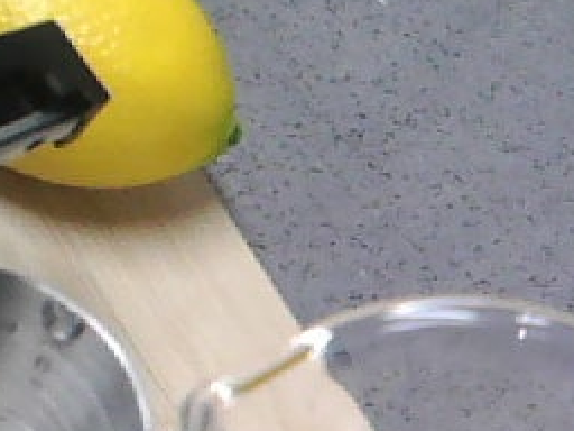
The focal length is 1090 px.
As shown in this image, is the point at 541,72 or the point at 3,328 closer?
the point at 3,328

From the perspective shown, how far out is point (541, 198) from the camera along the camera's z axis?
423 millimetres

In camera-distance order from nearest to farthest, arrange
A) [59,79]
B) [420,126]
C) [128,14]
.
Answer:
1. [59,79]
2. [128,14]
3. [420,126]

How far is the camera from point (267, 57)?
15.94 inches

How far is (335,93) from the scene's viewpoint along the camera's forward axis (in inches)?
16.11

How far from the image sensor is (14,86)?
217 mm

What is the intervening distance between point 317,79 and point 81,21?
5.77 inches

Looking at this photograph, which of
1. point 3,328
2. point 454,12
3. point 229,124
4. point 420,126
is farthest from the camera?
point 454,12

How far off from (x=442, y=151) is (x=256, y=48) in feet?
0.254

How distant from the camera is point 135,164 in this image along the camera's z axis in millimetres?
293

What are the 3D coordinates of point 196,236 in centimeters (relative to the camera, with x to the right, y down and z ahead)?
(-2.6, 0.6, 32.8)

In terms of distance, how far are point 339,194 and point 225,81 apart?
94 millimetres

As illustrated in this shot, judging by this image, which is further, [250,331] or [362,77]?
[362,77]

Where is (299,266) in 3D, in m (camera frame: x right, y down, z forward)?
(0.004, 0.016, 0.359)

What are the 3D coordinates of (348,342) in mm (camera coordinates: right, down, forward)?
(6, 13, 116)

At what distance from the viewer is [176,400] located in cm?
29.7

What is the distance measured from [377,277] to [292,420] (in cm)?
25.4

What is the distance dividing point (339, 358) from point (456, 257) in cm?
27.8

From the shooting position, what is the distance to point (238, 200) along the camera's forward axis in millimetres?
365

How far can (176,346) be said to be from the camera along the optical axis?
0.306m

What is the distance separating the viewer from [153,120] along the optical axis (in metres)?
0.283

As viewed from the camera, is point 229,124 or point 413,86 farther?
point 413,86

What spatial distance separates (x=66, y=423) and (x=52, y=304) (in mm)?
16
